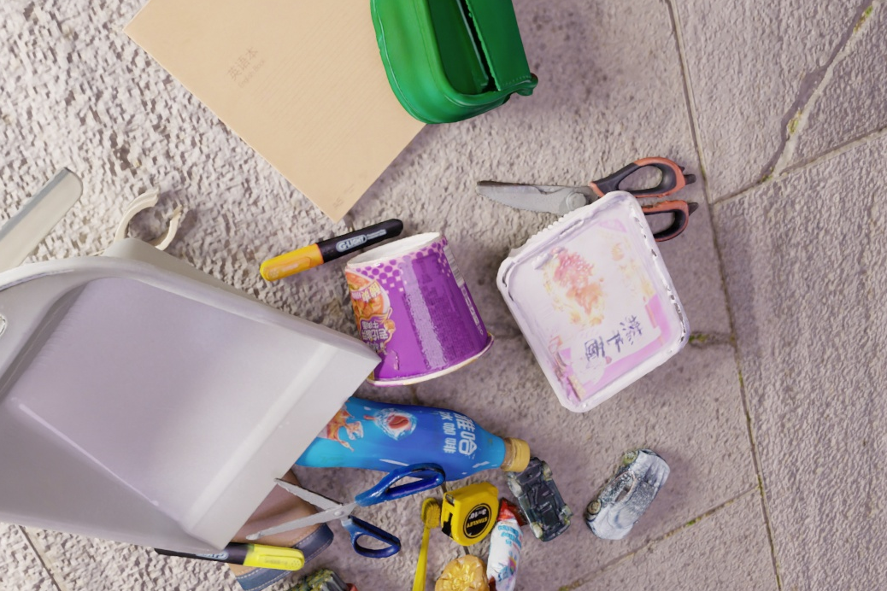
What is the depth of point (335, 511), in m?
0.652
